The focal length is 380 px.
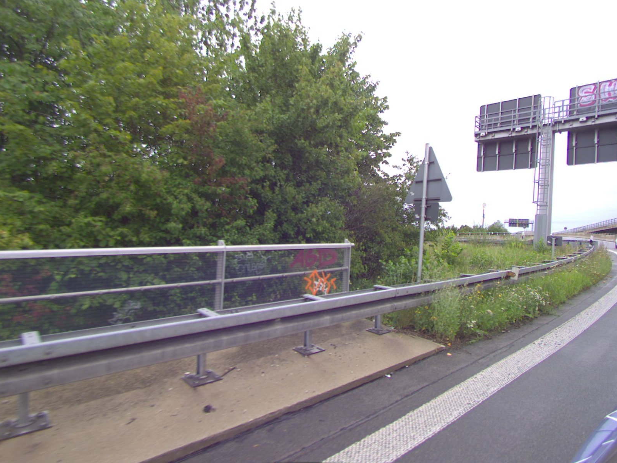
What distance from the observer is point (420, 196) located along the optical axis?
24.2 ft

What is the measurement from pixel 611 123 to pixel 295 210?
21492mm

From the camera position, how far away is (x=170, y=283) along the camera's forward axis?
18.8 feet

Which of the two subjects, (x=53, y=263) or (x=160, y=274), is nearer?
(x=53, y=263)

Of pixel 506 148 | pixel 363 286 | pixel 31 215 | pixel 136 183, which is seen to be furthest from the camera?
pixel 506 148

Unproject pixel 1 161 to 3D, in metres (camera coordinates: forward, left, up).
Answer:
(4.97, 3.97, 0.87)

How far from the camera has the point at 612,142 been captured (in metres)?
20.1

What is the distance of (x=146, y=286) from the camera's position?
5500 mm

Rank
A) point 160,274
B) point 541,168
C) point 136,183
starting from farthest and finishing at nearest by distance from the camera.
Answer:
point 541,168 → point 160,274 → point 136,183

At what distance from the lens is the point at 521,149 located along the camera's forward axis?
23.5m

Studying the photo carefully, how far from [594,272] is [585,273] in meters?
1.35

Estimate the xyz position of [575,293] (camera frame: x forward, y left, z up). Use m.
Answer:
(9.08, -6.36, -1.42)

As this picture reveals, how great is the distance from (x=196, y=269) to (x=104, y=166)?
72.8 inches

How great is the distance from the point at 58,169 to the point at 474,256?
11311mm

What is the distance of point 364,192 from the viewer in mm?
8881

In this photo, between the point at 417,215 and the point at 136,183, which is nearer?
the point at 136,183

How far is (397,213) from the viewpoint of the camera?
10.1 metres

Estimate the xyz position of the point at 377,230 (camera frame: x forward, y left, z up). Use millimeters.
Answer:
(9395, -1696, 14)

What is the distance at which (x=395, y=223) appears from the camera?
28.8 ft

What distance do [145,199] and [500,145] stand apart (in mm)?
24315

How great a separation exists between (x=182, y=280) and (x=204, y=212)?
101 cm

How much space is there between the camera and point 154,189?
16.8 feet

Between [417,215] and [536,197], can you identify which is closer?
[417,215]
